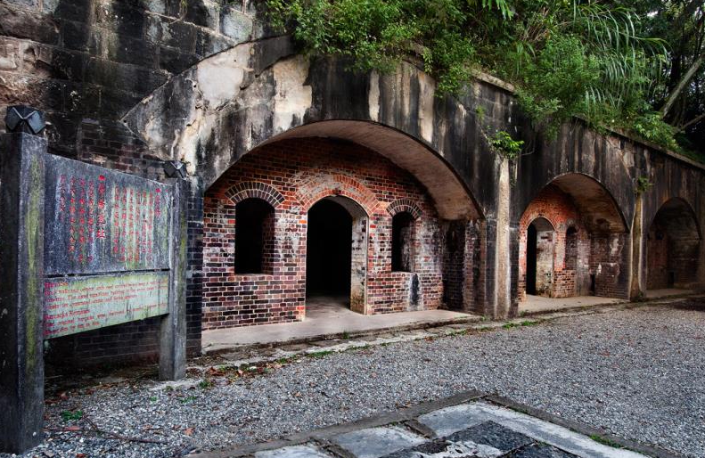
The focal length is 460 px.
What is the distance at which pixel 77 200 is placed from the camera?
330cm

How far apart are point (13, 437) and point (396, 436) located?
8.07 feet

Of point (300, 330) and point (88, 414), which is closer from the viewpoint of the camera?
point (88, 414)

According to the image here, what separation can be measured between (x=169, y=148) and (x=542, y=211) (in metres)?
9.46

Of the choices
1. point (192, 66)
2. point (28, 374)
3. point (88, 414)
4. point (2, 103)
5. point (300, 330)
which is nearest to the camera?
point (28, 374)

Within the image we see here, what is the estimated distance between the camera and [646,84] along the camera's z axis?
13.5 metres

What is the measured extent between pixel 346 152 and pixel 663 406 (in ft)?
18.7

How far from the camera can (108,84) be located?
4.75m

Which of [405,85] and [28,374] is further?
[405,85]

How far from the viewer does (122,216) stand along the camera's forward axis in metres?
3.76

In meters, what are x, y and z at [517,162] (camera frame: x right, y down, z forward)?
(3.14, -1.27, 8.84)

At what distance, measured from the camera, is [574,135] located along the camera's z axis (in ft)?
33.3

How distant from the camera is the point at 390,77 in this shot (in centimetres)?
705

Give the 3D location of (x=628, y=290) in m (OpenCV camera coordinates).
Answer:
(7.29, 1.61, 12.23)

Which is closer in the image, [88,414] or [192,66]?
[88,414]

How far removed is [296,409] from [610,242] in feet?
37.4

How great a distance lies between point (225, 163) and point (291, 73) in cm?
151

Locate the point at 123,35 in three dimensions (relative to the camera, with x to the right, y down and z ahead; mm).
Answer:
(-2390, -2023, 4842)

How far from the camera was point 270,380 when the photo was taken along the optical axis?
4.70 meters

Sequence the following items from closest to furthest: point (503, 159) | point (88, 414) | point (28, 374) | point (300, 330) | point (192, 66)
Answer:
point (28, 374)
point (88, 414)
point (192, 66)
point (300, 330)
point (503, 159)

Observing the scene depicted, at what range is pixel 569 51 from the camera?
8.29 metres

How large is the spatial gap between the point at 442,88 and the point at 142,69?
4.41 m

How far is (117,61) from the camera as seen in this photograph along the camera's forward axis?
480 centimetres
